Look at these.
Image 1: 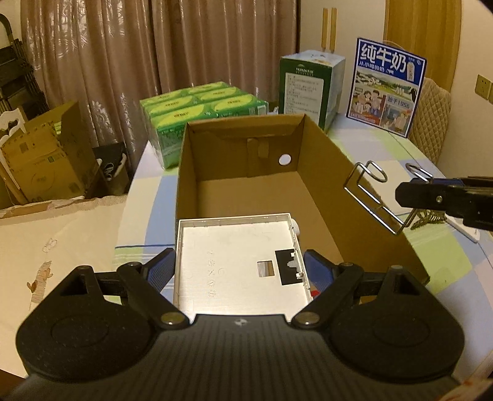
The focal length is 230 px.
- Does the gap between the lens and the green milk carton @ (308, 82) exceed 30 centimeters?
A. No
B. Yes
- B
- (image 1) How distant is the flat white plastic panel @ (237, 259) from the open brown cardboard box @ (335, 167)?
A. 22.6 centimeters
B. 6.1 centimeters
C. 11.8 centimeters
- A
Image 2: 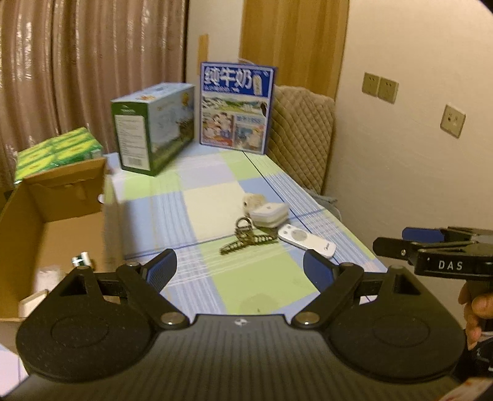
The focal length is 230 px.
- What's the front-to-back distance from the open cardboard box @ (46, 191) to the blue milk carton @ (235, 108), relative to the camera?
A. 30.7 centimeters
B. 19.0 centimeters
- A
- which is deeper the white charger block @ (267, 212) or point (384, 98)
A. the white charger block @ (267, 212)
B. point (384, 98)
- B
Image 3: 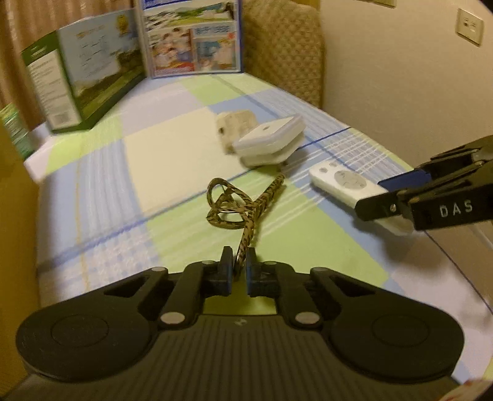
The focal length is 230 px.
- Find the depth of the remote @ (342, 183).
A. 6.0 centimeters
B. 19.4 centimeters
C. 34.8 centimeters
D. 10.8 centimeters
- B
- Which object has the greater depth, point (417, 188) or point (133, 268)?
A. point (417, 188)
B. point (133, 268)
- B
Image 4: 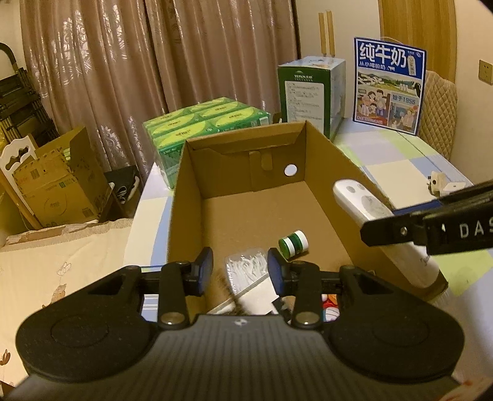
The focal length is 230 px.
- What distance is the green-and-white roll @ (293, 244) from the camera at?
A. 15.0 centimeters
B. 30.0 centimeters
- B
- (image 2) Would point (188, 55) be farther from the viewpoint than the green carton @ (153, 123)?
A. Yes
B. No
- A
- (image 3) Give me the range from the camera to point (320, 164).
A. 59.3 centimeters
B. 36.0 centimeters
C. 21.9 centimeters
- C
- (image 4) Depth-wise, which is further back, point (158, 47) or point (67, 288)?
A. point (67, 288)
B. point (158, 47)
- B
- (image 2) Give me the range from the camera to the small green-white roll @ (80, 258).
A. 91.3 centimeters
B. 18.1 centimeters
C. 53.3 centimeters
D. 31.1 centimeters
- D
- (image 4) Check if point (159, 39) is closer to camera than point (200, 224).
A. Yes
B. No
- B
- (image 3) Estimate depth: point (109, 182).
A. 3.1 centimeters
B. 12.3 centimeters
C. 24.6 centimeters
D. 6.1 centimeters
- C
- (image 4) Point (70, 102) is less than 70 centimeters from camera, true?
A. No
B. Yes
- A
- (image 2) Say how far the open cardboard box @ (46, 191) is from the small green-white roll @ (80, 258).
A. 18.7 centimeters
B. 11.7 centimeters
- A
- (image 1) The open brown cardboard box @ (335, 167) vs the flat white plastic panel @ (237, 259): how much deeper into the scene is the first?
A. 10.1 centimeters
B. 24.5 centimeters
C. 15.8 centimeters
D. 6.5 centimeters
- C
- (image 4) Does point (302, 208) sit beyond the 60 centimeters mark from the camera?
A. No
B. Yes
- A
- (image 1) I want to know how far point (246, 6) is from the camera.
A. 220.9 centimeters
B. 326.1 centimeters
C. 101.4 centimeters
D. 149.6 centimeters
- C
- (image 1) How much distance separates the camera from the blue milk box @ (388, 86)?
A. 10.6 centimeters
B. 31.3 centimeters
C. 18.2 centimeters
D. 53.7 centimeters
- D
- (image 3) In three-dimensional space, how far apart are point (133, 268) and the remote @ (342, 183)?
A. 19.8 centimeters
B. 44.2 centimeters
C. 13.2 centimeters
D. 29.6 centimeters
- A
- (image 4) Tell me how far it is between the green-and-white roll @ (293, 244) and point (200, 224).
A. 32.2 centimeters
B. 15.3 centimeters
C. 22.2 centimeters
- B
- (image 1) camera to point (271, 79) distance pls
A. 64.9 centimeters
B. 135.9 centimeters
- B
